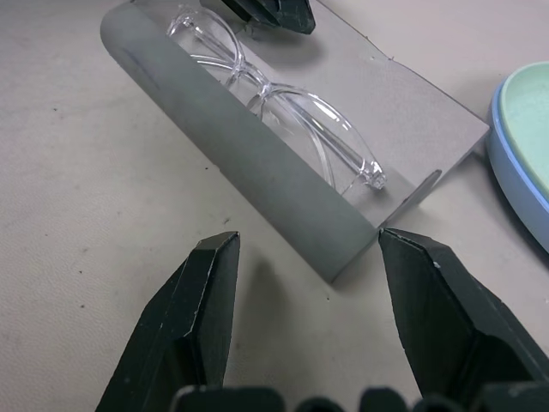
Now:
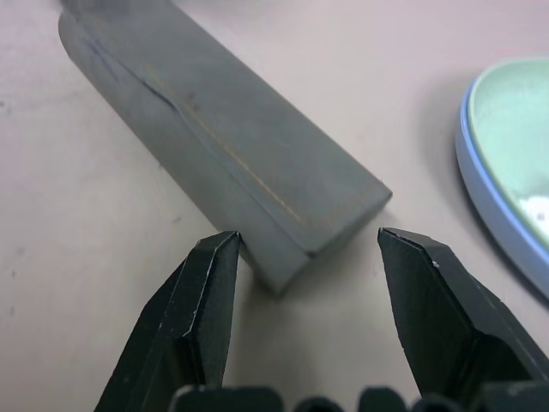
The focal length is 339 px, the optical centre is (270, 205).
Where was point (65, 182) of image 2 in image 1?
[117, 182]
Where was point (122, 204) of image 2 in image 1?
[171, 203]
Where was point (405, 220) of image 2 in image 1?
[441, 218]
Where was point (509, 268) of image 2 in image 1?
[547, 265]
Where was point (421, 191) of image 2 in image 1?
[455, 190]
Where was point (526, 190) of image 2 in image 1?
out of view
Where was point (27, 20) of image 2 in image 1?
[74, 31]
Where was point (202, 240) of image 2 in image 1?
on the gripper
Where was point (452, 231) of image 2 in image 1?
[487, 229]
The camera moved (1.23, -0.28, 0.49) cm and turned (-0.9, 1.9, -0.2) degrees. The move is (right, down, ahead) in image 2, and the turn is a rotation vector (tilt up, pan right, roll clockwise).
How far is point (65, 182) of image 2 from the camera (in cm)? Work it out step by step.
In image 1: (117, 182)
Lens distortion: small
Corrected for the turn = (117, 182) rotated by (0.9, -1.9, 0.2) degrees = (103, 176)
Disparity in x = 103 - 65 = 38 px
Pixels from centre = 103 - 270 = -167 px
Depth = (focal length * move right - pixels from centre * move ahead) / disparity = (339 * 1.23 - (-167) * 0.49) / 38 = (416.97 - (-81.83)) / 38 = 498.8 / 38 = 13.1 cm
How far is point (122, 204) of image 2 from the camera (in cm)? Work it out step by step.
In image 1: (171, 203)
Lens distortion: small
Corrected for the turn = (171, 203) rotated by (0.9, -1.9, 0.2) degrees = (159, 197)
Disparity in x = 159 - 122 = 37 px
Pixels from centre = 159 - 270 = -111 px
Depth = (focal length * move right - pixels from centre * move ahead) / disparity = (339 * 1.23 - (-111) * 0.49) / 37 = (416.97 - (-54.39)) / 37 = 471.36 / 37 = 12.7 cm
